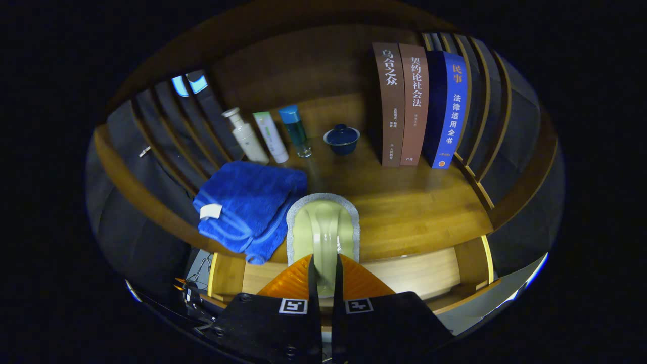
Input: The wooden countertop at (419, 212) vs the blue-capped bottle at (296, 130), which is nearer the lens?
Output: The wooden countertop.
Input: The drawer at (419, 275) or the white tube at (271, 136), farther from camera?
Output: The white tube sits farther back.
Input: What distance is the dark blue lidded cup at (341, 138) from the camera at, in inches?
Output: It's 12.3 inches away.
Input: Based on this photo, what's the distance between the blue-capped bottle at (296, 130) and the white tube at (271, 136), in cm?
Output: I get 5.7 centimetres.
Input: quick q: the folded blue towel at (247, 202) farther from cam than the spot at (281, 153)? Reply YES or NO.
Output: NO
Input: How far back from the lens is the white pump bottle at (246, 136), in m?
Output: Roughly 0.309 metres from the viewpoint.
